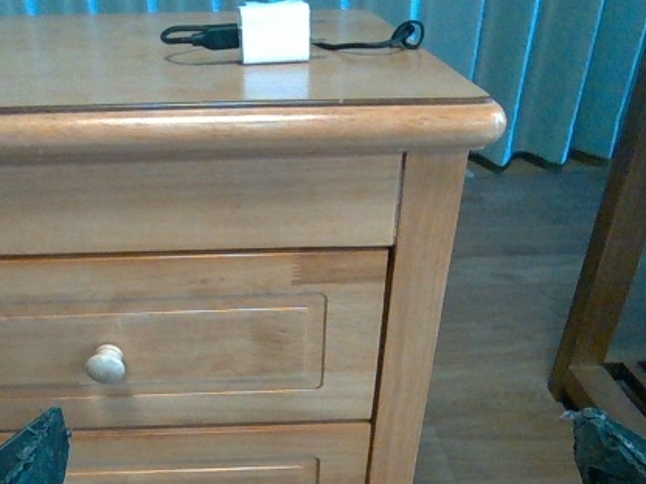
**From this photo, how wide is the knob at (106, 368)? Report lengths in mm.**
25 millimetres.

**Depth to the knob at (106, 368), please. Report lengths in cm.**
40.5 centimetres.

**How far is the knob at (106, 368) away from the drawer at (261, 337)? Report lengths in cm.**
10.5 centimetres.

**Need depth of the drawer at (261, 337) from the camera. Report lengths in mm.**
421 millimetres.

